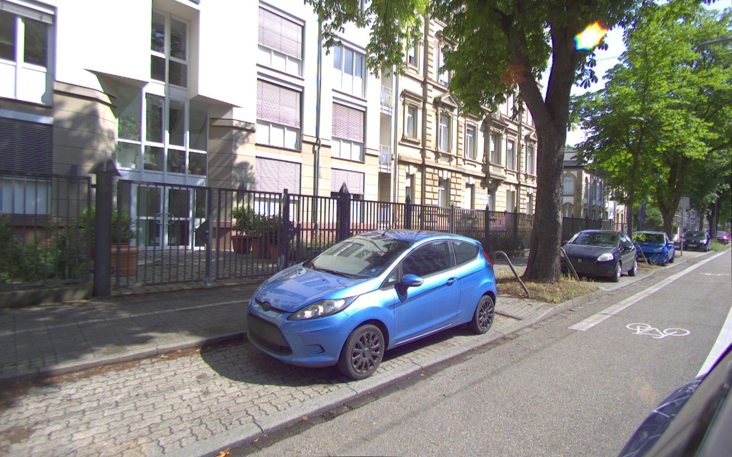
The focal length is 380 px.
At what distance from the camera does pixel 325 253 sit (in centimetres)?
531

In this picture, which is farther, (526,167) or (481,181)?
(526,167)

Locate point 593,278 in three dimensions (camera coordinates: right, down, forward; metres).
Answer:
(6.95, 1.56, 11.34)

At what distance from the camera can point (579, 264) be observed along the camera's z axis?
1102 cm

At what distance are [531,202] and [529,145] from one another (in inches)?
184

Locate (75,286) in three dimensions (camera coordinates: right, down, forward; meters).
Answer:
(-4.61, 0.97, 6.11)

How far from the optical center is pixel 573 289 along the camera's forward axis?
8.43m

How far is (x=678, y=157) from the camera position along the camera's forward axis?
20.0 m

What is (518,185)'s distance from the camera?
99.6 feet

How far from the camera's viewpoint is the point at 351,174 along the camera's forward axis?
18150mm

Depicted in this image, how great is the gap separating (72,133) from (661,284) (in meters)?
17.3

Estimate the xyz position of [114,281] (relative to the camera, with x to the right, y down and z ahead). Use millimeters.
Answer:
(-4948, 1112, 7598)

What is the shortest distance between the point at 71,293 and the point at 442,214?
10.5m

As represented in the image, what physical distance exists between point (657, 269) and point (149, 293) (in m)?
16.5

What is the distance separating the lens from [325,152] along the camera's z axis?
669 inches

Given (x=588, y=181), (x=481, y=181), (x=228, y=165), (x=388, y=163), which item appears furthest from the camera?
(x=588, y=181)

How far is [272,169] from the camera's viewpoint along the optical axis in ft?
50.1

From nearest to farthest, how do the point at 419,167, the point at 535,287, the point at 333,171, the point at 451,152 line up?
the point at 535,287 → the point at 333,171 → the point at 419,167 → the point at 451,152

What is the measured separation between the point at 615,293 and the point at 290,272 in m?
8.42

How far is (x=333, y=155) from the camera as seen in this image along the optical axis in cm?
1762

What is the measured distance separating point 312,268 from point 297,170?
11781 millimetres

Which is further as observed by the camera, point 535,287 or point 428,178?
point 428,178

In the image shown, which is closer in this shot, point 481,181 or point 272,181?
point 272,181
